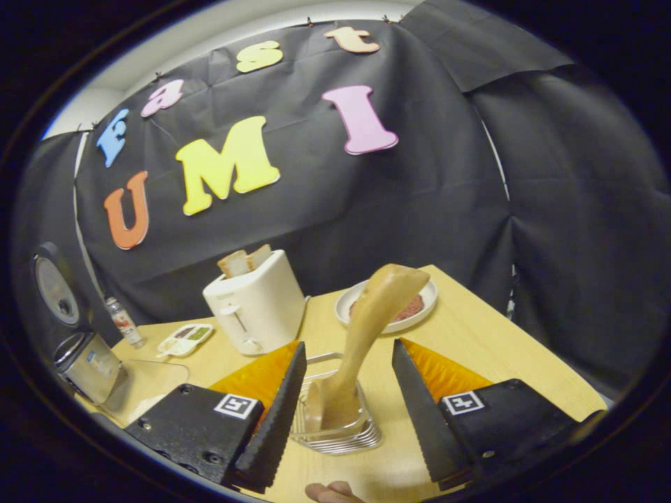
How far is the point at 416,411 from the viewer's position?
7.6 cm

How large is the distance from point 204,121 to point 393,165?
2.245ft

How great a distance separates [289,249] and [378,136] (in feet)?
1.51

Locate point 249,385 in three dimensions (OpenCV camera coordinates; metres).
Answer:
(-0.044, 0.076, 0.088)

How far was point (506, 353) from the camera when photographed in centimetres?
19.4

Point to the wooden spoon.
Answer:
(369, 328)

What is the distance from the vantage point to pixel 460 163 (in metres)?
0.58

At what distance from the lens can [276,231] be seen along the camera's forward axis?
2.066ft

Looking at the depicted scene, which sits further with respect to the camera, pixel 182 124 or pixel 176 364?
pixel 182 124

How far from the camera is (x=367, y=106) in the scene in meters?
0.55

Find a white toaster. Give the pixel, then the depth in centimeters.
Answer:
[257,300], 33.3 centimeters

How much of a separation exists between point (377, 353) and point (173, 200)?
0.78 meters

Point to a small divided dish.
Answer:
[186, 338]

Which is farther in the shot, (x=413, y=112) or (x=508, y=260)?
(x=508, y=260)

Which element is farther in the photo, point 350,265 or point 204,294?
point 350,265

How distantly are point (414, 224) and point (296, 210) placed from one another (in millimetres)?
346

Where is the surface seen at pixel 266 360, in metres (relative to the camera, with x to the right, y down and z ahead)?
(-0.043, 0.075, 0.118)

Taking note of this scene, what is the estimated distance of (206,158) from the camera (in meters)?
0.60

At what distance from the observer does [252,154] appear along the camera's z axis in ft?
1.97

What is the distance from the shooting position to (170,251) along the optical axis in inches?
24.67

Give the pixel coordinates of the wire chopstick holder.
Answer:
[335, 423]
